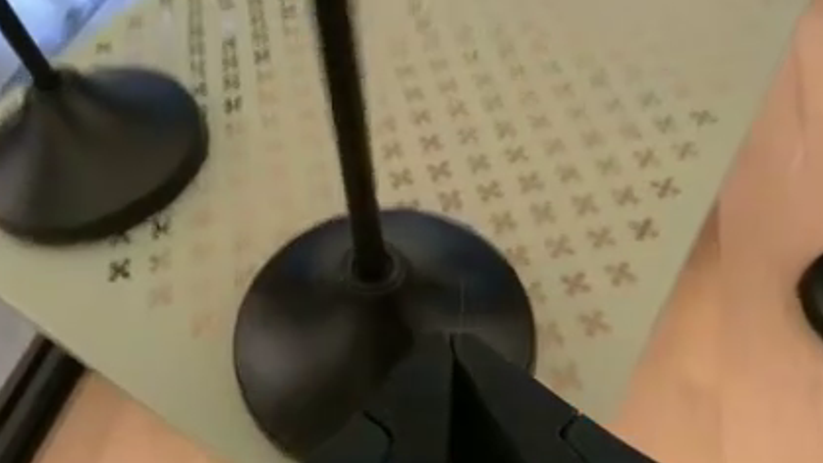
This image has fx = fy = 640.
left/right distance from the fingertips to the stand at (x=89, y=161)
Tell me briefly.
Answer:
9.1 centimeters left, approximately.
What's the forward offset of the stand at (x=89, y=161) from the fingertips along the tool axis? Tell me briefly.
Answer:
About 7.4 centimeters along the axis.
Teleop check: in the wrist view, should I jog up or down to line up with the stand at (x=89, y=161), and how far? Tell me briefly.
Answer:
Shift 1.9 centimeters up to line up.
